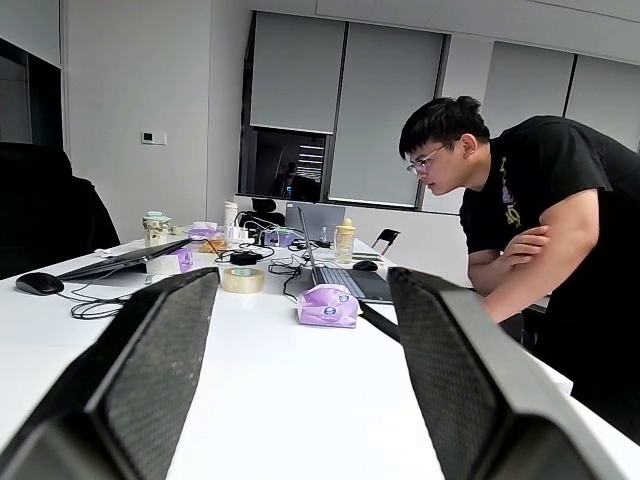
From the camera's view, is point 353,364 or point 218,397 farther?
point 353,364

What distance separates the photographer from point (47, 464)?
0.045 metres

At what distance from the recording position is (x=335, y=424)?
0.357m

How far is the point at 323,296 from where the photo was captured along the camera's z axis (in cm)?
62.5

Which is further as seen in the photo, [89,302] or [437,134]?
[437,134]

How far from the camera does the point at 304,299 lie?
64.0 centimetres

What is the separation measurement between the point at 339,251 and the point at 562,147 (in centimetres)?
71.4

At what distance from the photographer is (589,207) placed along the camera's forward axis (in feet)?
1.893

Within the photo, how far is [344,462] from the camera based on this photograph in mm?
305

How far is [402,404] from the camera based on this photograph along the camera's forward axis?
403mm

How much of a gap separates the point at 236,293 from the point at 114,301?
260 mm

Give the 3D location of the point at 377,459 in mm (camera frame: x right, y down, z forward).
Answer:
(69, 207, 313)

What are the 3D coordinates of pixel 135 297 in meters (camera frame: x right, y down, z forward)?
(-0.041, 0.009, 0.072)

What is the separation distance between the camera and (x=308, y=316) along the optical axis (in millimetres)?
618

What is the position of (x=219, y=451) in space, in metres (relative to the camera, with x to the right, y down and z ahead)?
(-0.091, 0.194, 0.306)

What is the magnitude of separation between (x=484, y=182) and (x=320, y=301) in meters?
0.582

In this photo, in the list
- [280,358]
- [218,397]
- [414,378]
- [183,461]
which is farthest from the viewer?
[280,358]

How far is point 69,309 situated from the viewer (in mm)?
592

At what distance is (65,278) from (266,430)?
0.679 metres

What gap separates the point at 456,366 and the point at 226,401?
0.379 meters

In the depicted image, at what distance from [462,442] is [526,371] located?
2.0 centimetres

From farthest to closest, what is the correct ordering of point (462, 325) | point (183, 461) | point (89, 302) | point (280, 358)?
point (89, 302) > point (280, 358) > point (183, 461) > point (462, 325)

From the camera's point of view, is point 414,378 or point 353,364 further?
point 353,364
